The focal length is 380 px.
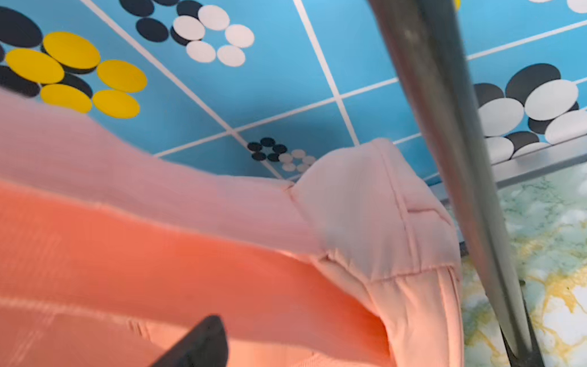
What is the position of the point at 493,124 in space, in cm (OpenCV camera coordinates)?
(21.1, -5.6, 36.4)

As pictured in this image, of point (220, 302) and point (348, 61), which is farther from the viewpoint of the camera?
point (348, 61)

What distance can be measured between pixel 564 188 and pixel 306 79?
0.911 ft

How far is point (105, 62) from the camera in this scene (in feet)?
1.118

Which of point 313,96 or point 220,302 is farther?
point 313,96

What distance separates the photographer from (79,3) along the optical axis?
30.0 centimetres

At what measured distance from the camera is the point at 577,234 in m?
0.317

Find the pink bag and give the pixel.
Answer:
(365,210)

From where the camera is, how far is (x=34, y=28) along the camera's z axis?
1.047 feet

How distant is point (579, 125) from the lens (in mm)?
351

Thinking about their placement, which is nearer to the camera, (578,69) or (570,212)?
(578,69)

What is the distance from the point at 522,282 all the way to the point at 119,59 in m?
0.387

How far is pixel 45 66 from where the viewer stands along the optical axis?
34.6cm

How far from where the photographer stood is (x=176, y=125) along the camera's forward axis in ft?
1.298

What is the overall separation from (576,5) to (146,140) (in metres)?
0.405

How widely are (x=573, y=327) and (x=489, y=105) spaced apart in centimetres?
20.0

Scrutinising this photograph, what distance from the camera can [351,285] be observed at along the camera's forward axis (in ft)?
0.615

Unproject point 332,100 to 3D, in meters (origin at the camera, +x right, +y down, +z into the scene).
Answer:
(0.038, -0.073, 0.357)
